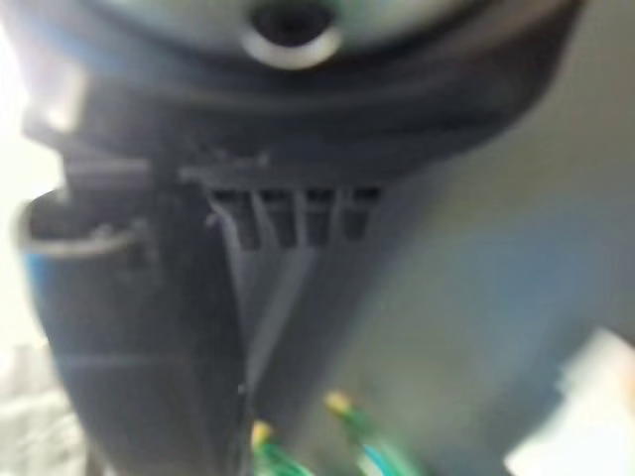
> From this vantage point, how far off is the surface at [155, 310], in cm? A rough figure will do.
5
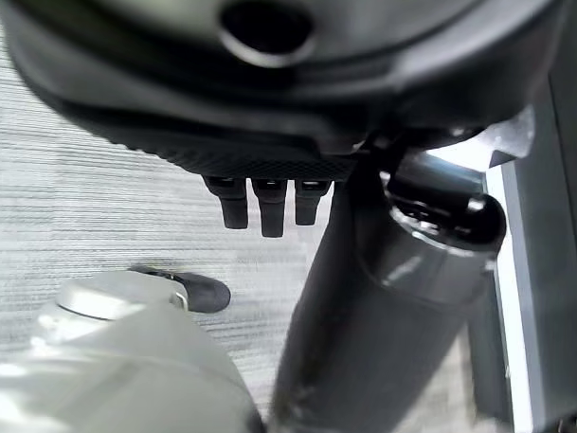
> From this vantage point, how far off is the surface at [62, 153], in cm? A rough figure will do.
55
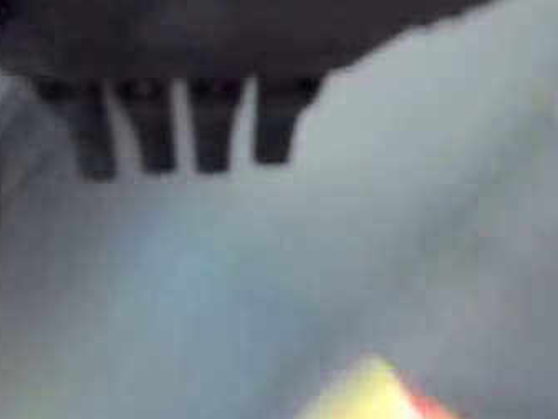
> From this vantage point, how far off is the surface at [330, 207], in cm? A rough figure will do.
35
